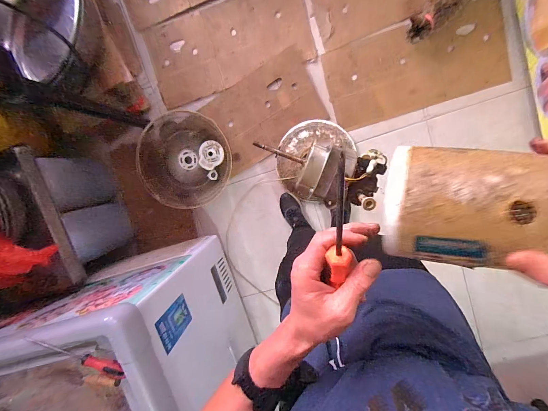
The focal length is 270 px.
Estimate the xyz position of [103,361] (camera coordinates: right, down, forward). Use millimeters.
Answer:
(-407, 373, 641)

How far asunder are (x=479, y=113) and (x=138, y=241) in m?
1.72

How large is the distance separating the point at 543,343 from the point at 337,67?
1402 mm

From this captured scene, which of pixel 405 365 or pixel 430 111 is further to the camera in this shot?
pixel 430 111

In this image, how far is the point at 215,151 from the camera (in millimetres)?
1225

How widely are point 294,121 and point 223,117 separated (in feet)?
1.14

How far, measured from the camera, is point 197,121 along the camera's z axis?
3.986ft

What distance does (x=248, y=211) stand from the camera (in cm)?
132.0

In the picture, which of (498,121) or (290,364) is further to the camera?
(498,121)

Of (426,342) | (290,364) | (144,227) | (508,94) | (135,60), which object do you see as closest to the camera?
(290,364)

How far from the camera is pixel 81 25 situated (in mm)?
1009

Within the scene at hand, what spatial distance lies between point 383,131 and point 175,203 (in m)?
1.01

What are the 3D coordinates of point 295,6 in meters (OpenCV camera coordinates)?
(0.090, -0.846, 1.143)

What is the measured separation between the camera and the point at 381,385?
302 millimetres

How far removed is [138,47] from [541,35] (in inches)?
62.51

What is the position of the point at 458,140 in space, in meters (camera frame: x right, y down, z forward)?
(0.851, -0.301, 1.242)

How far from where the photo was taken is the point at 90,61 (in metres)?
1.06

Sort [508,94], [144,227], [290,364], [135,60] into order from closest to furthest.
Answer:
[290,364] → [508,94] → [135,60] → [144,227]

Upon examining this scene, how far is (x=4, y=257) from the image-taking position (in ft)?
2.96

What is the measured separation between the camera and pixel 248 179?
1.24 metres

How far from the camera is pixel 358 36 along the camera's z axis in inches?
44.95

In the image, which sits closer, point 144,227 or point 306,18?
point 306,18

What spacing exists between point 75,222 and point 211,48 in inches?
37.61
